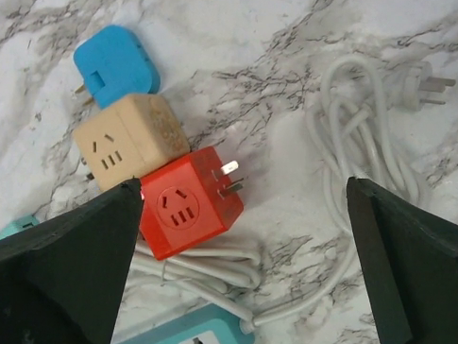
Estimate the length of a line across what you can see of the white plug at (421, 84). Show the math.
Real size ~ 5.0 cm
Edges: (386, 92), (452, 79)
Apparent size = sqrt((452 - 386)**2 + (92 - 79)**2) = 67 px
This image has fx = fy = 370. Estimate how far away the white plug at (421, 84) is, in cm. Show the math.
Distance = focal length * real size / apparent size = 370 * 5.0 / 67 = 27.6 cm
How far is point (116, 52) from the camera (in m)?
0.298
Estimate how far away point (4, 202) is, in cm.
34.9
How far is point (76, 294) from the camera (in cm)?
9.6
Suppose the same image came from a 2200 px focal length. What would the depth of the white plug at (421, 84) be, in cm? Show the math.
Distance = focal length * real size / apparent size = 2200 * 5.0 / 67 = 164.2 cm
